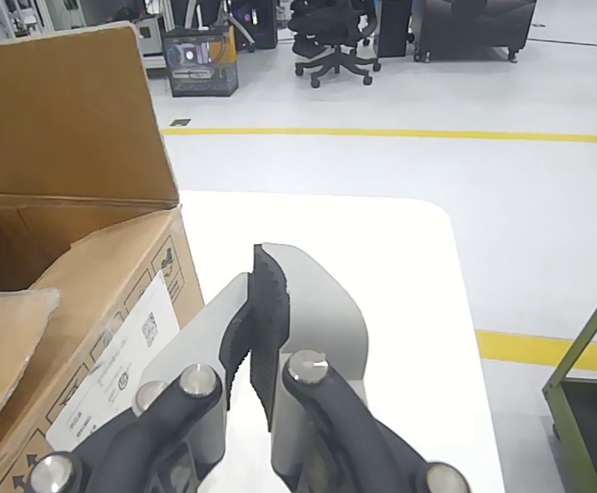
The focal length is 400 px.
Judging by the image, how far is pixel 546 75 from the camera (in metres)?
2.822

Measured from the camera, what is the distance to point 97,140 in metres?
0.276

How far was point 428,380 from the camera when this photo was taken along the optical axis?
353mm

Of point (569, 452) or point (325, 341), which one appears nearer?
point (325, 341)

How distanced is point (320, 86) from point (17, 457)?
2.944 metres

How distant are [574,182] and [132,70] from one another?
199.7 cm

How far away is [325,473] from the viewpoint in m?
0.075

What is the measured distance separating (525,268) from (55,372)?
4.833 ft

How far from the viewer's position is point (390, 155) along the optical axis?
2.039 metres

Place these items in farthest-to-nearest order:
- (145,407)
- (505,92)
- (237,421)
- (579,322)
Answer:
1. (505,92)
2. (579,322)
3. (237,421)
4. (145,407)

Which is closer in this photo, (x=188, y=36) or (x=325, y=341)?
(x=325, y=341)

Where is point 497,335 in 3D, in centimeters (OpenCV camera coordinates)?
(55.4, 25.3, 115.0)

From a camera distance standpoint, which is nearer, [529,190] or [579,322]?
[579,322]

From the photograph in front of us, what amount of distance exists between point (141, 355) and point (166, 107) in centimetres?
279.4

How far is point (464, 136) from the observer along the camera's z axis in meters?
2.168

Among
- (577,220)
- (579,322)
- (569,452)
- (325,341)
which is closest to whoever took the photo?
(325,341)

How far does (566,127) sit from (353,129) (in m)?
1.108

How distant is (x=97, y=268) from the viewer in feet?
0.813

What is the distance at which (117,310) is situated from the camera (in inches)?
8.60

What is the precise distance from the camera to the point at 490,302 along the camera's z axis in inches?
49.26

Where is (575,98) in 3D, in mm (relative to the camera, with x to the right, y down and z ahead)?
(1634, -873, 2498)

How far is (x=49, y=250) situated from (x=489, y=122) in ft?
7.916

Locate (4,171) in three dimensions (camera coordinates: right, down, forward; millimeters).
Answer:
(-237, -60, 299)
